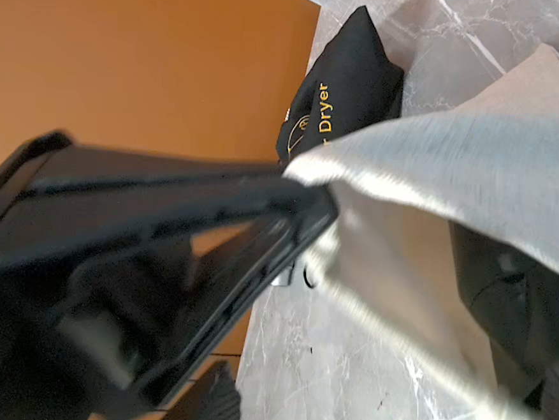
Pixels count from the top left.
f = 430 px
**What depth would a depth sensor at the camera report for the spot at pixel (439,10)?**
Looking through the camera, the spot at pixel (439,10) is about 40.0 cm away.

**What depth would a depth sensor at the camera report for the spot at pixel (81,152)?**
Looking through the camera, the spot at pixel (81,152) is about 14.8 cm away.

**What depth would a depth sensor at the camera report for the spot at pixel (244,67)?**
Looking through the camera, the spot at pixel (244,67) is about 75.7 cm away.

